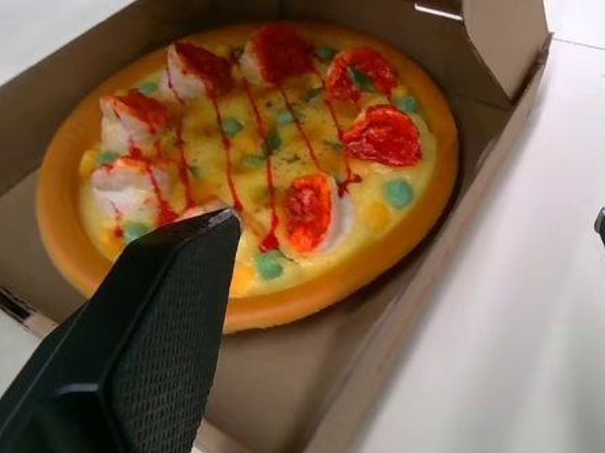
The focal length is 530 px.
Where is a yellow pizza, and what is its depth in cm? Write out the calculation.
Position in the image: (305, 126)
Edge pixels: (61, 268), (432, 83)
Size in the image = √((432 − 61)² + (268 − 83)²) = 415 px
Physical size ≈ 15.7 cm
Depth = focal length × physical size / size in the image = 530 × 15.7 / 415 = 20.1 cm
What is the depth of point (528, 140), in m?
0.229
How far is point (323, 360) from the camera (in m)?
0.174
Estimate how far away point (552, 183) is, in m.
0.213
